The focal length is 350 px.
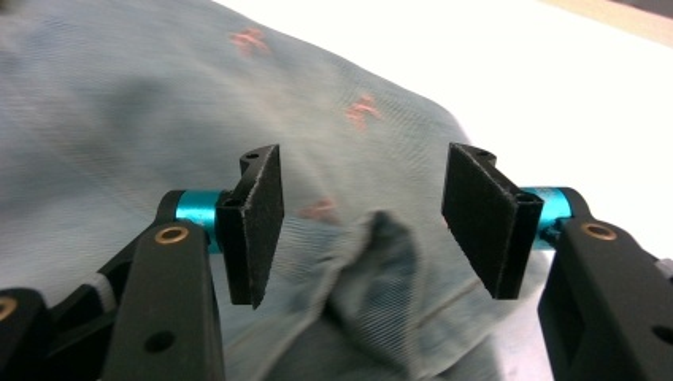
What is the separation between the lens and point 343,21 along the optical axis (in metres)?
0.284

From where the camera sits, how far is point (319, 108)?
19.1cm

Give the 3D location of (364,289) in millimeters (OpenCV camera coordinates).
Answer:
(12, 41, 143)

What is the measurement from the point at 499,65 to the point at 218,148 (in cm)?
19.9

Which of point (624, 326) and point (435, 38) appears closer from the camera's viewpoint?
point (624, 326)

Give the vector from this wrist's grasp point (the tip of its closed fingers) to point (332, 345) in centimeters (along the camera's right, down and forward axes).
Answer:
(-1.0, 5.2, 1.7)

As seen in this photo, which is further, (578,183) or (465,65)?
(465,65)

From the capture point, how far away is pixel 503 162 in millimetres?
195

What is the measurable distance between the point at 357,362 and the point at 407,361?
18mm

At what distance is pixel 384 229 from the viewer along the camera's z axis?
0.535 feet

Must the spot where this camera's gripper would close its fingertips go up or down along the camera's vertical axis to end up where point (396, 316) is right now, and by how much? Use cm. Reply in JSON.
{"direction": "down", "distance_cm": 4.2}

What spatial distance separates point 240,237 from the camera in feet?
0.254

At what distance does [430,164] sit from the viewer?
7.24 inches

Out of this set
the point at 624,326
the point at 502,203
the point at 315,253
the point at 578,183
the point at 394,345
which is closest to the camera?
the point at 624,326

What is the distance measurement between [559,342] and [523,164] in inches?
5.91

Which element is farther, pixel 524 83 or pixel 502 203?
pixel 524 83

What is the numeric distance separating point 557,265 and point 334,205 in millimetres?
110

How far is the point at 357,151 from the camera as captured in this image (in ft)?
0.603

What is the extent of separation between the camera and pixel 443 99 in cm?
22.6

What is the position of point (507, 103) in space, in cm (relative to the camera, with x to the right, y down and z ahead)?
(11.0, -5.5, 22.1)

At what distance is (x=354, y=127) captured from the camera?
18.9cm

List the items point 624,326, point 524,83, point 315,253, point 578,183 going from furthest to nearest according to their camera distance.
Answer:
point 524,83 > point 578,183 > point 315,253 > point 624,326

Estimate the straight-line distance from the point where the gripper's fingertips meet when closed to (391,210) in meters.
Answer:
0.060

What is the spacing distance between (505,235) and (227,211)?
63 millimetres

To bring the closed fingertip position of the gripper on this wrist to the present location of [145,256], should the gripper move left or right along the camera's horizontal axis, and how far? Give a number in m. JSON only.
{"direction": "left", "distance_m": 0.045}

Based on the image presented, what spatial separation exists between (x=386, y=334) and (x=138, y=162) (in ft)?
0.463

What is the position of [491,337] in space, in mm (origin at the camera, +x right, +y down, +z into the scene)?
(62, 59, 137)
